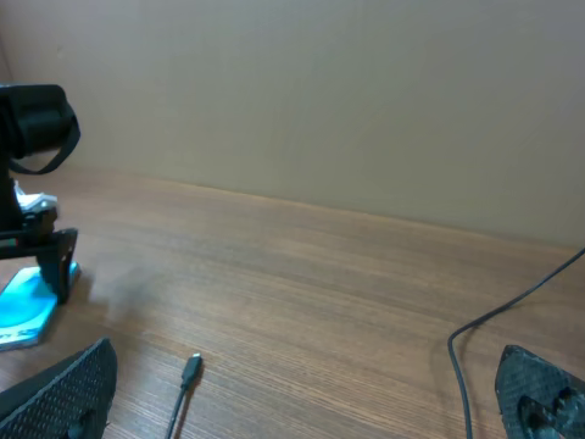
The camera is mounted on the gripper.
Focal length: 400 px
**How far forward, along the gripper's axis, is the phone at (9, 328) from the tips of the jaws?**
approx. 0.224 m

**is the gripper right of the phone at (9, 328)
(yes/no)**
yes

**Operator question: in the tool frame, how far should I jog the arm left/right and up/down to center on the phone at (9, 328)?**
left 0.287 m and down 0.180 m

